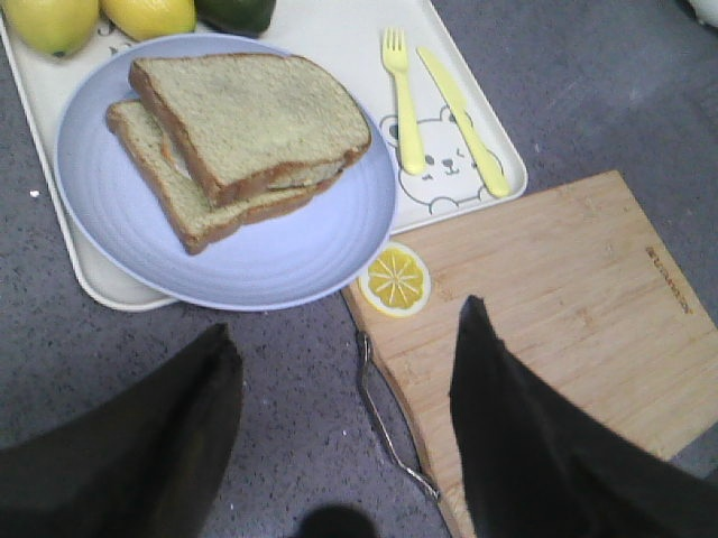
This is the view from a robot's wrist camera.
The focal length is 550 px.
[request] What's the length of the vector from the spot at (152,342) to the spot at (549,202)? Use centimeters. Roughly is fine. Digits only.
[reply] 35
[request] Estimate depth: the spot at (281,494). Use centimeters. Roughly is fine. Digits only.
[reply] 33
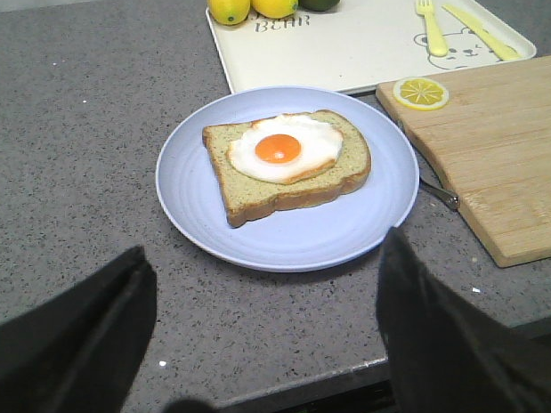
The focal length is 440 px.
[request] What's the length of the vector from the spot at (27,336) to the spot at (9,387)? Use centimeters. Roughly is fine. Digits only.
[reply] 1
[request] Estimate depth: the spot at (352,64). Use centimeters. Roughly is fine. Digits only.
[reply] 53
